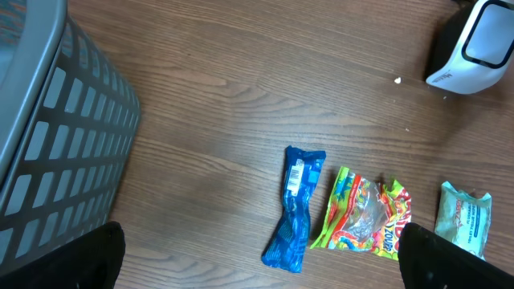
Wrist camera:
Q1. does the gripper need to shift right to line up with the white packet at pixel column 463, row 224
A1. Yes.

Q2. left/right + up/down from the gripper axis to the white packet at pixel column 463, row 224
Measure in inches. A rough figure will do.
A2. Right: 12 inches, down: 8 inches.

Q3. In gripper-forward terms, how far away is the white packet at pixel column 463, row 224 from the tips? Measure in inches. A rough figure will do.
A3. About 9 inches.

